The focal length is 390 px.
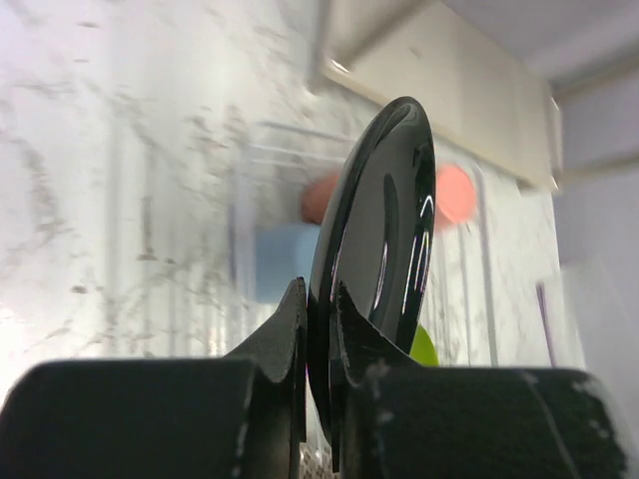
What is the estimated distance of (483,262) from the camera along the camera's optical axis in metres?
0.644

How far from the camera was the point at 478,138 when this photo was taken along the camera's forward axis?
0.571 meters

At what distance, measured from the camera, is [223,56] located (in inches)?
17.21

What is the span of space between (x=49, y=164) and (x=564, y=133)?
2.960 ft

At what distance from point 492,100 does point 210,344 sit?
537 millimetres

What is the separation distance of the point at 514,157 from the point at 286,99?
14.90 inches

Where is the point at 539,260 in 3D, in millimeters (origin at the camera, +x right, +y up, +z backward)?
(405, -37, -736)

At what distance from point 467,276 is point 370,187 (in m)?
0.483

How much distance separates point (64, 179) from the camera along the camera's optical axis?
341 millimetres

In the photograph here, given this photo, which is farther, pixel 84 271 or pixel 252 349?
pixel 84 271

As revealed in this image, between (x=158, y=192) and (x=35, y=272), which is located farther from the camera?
(x=158, y=192)

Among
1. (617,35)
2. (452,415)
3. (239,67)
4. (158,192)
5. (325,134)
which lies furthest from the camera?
(617,35)

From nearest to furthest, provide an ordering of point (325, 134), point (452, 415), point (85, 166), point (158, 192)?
point (452, 415) < point (85, 166) < point (158, 192) < point (325, 134)

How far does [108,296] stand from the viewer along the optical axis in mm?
349

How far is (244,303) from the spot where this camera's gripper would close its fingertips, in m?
0.284

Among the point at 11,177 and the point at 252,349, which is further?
the point at 11,177

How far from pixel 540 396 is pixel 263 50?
1.656 feet

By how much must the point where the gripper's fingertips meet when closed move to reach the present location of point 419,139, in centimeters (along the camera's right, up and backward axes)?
(5.1, 7.2, -5.3)

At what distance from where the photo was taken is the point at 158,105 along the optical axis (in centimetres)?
39.2

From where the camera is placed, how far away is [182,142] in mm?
401

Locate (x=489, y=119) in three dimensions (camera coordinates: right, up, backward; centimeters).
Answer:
(24.9, 18.5, -59.0)

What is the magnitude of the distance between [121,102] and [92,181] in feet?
0.274

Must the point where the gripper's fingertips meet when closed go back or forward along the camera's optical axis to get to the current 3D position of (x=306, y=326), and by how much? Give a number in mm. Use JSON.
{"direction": "back", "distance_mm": 51}

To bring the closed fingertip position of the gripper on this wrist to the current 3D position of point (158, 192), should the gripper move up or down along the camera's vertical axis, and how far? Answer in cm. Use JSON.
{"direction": "up", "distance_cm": 6.7}

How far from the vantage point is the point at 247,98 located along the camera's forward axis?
0.446 m

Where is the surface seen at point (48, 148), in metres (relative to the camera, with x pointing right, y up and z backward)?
(-0.242, 0.081, -0.338)

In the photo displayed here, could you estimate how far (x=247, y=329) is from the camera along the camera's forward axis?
0.415m
